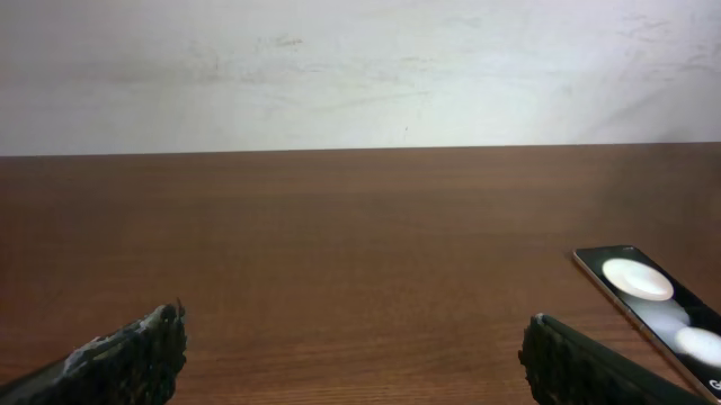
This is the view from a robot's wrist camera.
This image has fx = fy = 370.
Moving forward 20 cm along where it's aimed, does the hand stay short of the phone at pixel (x=669, y=314)?
Answer:
no
Which way should I jog the tool to line it up with the phone at pixel (x=669, y=314), left or right?
Answer:
right
